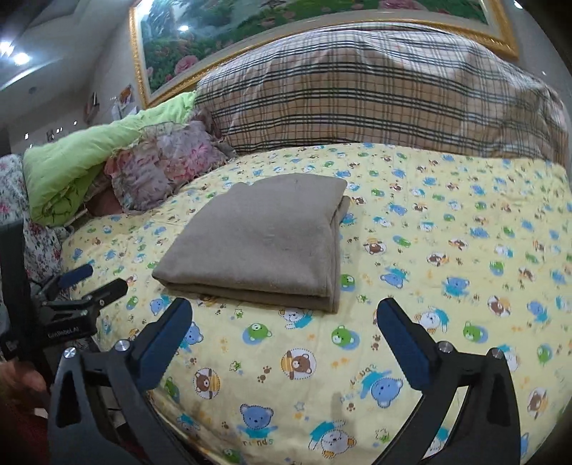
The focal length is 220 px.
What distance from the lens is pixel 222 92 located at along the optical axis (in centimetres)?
63.6

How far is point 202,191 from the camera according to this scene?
1.874 ft

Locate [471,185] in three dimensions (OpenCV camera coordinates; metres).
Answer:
(0.391, -0.107, 0.329)

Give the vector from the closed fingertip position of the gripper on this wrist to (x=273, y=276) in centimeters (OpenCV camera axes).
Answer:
(-1.3, 0.4, 9.2)

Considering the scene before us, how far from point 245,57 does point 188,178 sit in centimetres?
48.4

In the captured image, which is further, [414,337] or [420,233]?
[420,233]

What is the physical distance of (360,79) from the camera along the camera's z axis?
45.4 centimetres

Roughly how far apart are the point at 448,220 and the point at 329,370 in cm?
30.6

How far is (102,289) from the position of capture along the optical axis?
0.476 feet

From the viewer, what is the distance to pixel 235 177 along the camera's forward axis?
586mm

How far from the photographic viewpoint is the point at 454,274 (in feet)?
0.664

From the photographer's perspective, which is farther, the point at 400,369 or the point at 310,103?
the point at 310,103

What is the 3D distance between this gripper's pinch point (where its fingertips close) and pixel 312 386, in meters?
0.090

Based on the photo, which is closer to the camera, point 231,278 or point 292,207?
point 231,278

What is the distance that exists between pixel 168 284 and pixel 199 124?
67.7cm

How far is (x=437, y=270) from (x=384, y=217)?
13.9 cm

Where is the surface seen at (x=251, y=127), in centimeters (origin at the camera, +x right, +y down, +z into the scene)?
(-11.2, -36.7, 66.9)

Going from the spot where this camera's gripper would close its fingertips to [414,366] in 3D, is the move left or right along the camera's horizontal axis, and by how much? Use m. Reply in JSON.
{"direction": "right", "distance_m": 0.050}

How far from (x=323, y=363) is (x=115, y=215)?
0.632 m

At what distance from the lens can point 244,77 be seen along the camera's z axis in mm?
578

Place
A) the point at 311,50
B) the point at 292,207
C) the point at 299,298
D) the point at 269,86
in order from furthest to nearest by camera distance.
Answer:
the point at 269,86 → the point at 311,50 → the point at 292,207 → the point at 299,298

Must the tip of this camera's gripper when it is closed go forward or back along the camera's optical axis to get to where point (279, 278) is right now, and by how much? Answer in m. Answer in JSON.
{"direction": "forward", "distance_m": 0.090}

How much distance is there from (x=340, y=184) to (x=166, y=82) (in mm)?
1313

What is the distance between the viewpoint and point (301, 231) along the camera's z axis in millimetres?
253

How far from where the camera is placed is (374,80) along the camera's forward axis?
17.29 inches

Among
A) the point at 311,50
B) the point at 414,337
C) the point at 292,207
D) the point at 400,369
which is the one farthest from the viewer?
the point at 311,50

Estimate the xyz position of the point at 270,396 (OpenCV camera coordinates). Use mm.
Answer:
(-12, 130, 146)
